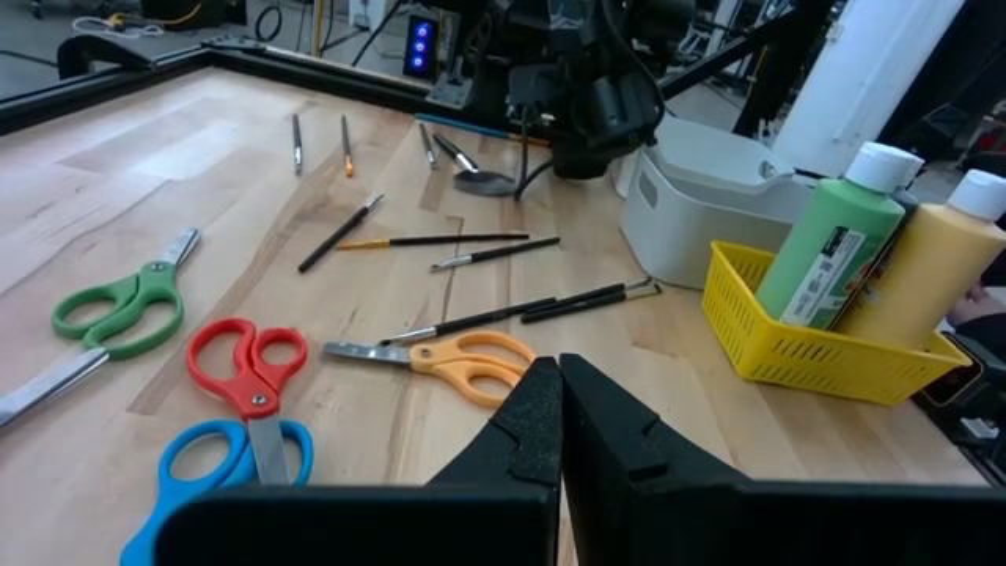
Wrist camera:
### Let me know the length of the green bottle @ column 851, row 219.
119mm

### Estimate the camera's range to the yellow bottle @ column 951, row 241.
298mm

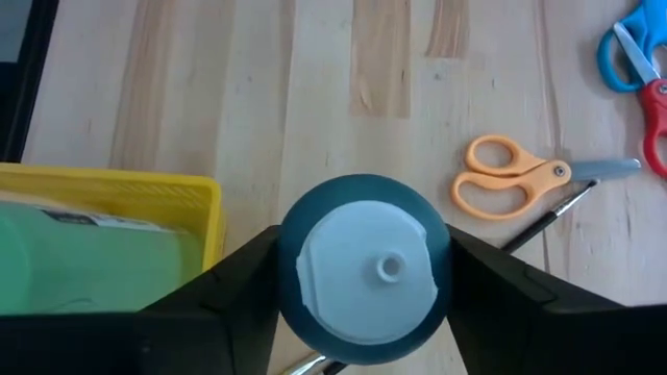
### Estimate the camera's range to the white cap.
68mm

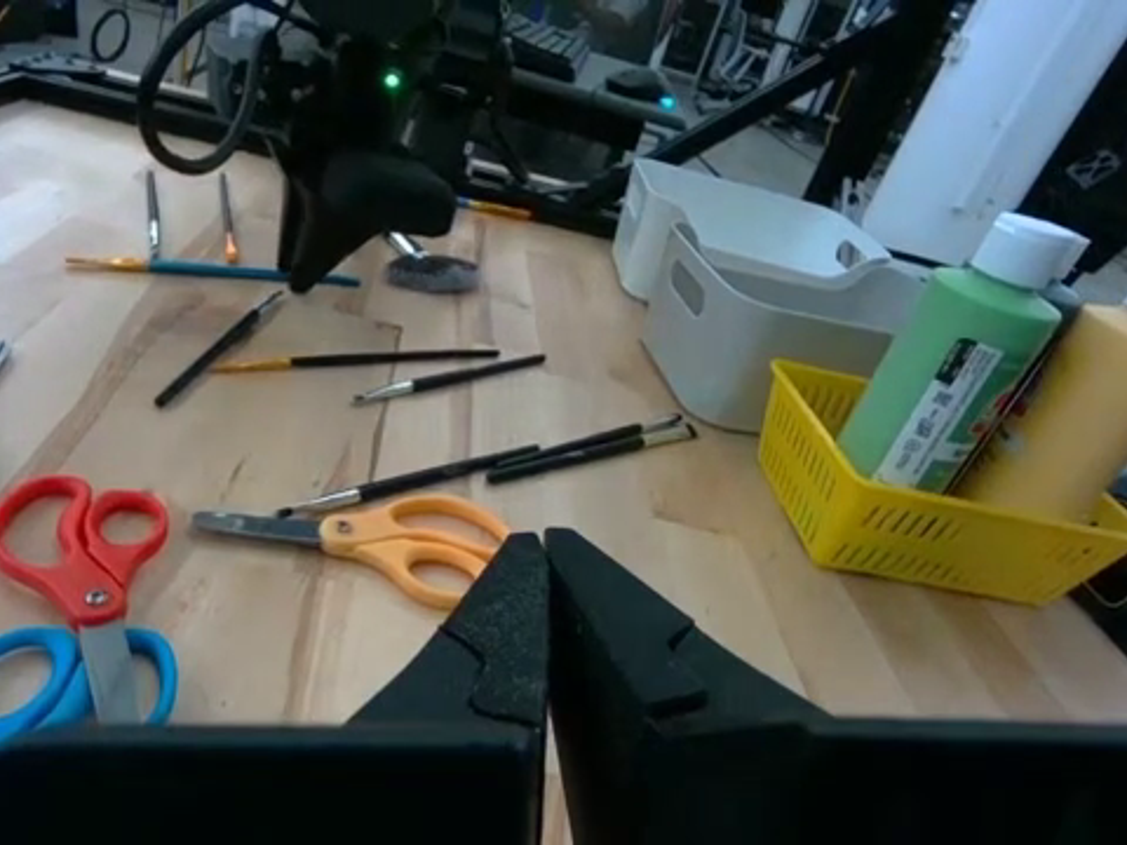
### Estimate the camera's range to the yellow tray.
332mm

